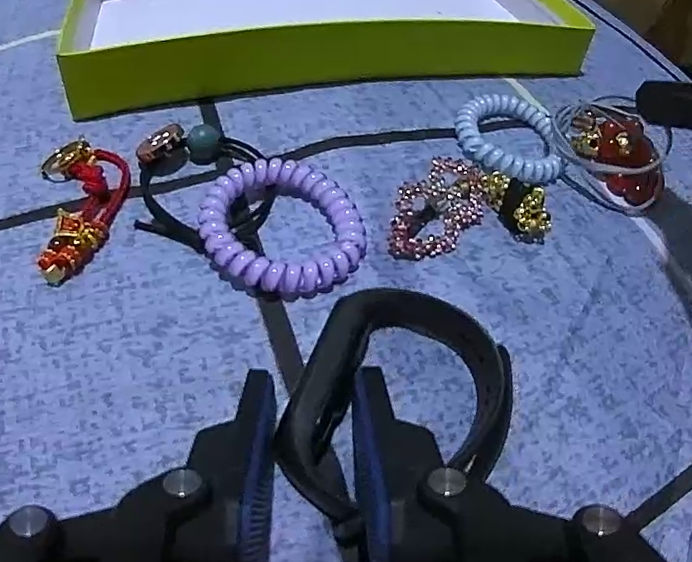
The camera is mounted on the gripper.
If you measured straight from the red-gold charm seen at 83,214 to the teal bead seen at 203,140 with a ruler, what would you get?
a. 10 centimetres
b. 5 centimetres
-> b. 5 centimetres
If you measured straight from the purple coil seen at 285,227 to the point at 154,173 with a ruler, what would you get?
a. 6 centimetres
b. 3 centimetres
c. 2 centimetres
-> a. 6 centimetres
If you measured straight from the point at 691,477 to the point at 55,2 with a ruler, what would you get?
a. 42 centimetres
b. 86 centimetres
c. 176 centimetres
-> a. 42 centimetres
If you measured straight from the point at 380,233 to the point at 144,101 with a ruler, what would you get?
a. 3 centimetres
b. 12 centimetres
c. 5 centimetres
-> b. 12 centimetres
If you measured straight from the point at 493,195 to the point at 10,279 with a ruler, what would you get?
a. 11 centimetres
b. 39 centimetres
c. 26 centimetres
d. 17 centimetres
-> d. 17 centimetres
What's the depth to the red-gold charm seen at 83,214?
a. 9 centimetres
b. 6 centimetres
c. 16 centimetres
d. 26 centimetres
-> c. 16 centimetres
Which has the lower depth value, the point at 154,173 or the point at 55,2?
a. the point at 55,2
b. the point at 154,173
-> b. the point at 154,173
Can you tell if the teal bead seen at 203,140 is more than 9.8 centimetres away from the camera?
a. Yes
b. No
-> a. Yes
